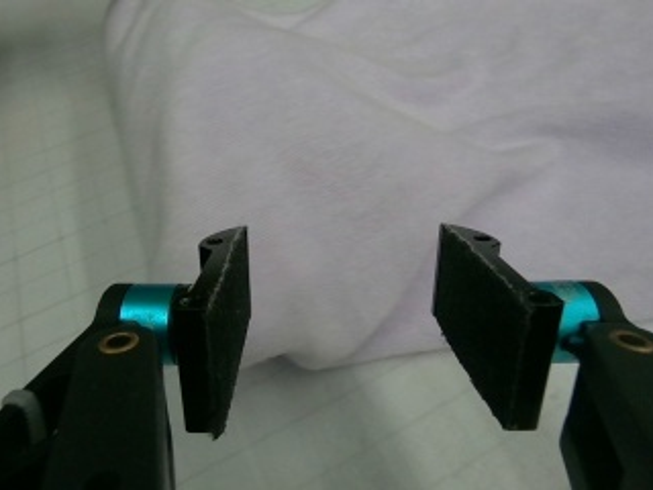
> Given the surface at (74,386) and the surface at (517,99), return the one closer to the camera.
the surface at (74,386)
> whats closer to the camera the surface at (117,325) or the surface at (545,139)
the surface at (117,325)
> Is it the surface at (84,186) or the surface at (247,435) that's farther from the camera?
the surface at (84,186)
